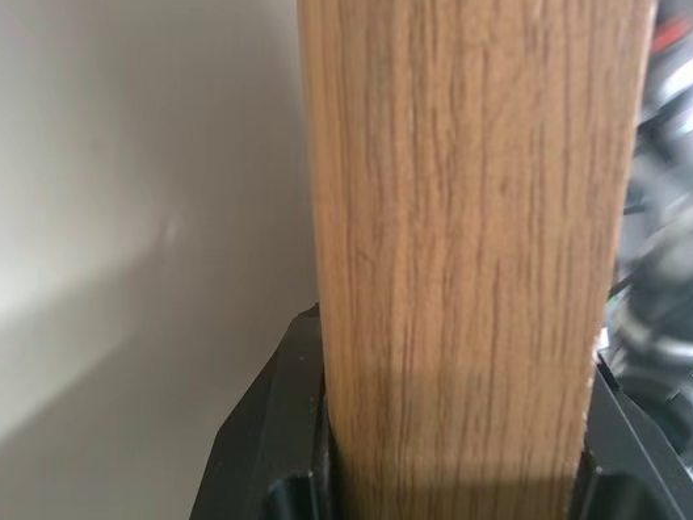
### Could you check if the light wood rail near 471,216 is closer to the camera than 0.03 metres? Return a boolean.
false

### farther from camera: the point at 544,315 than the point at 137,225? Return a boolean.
false

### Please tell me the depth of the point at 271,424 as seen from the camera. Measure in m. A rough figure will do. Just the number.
0.06

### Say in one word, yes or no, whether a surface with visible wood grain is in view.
Yes

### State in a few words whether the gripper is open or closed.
Open, with fingers apart

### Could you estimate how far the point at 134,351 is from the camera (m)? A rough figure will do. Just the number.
0.09

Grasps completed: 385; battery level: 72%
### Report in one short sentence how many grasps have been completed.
385 grasps have been completed.

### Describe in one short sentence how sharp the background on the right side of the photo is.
The background on the right is blurry and out of focus.

